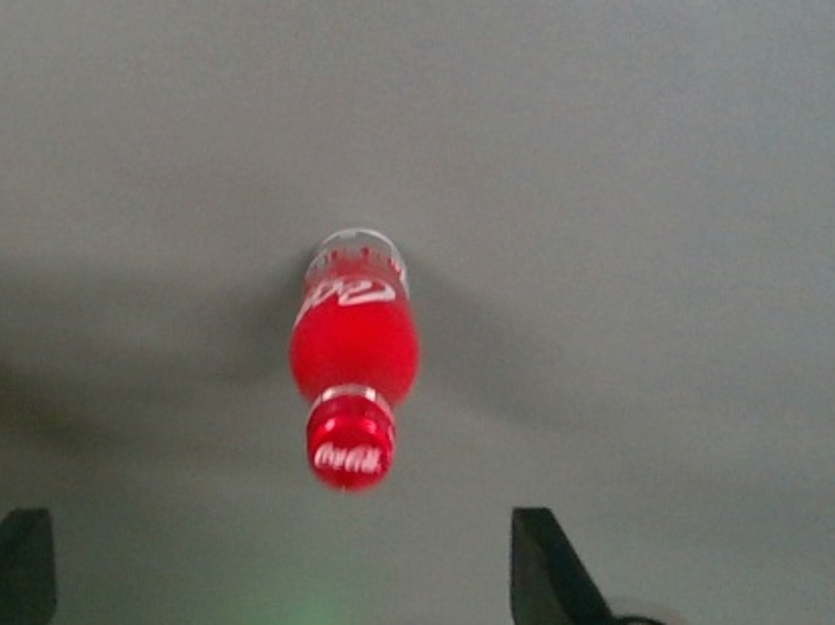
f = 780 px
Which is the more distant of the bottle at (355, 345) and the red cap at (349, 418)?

The bottle.

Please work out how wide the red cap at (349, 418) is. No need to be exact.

About 0.03 m.

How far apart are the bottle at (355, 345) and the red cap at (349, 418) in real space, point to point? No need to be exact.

About 0.05 m.

